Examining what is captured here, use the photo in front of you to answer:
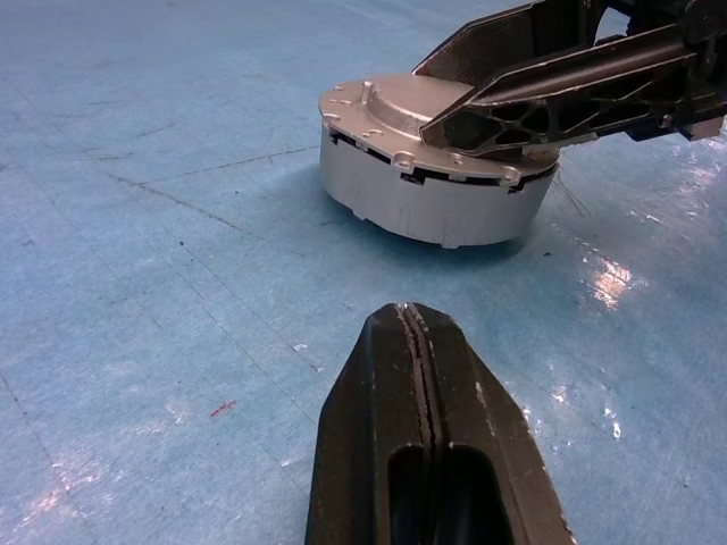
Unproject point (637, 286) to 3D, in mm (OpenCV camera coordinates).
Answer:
(111, 4, 178)

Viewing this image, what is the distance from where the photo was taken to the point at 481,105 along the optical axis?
5.19 inches

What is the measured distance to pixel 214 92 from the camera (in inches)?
10.30

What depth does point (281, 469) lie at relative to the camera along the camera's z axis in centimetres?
11.2

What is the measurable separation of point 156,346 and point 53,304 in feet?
0.12

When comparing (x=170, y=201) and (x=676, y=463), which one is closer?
(x=676, y=463)

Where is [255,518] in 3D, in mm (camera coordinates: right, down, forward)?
(-25, 56, 104)

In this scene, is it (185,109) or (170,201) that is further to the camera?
(185,109)

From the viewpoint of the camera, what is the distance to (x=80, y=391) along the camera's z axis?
4.70 inches

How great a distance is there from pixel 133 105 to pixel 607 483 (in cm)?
26.8

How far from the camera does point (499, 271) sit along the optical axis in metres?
0.17

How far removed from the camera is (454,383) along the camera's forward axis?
6.9cm

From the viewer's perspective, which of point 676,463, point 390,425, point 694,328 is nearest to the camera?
point 390,425

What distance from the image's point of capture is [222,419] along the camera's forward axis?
11.9 cm

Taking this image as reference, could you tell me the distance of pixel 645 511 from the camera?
11.4 centimetres

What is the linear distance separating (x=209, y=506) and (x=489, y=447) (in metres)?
0.07

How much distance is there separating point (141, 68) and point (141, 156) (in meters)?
0.11

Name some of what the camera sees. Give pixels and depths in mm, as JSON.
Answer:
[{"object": "round silver metal motor housing", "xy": [439, 198], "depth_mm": 147}]
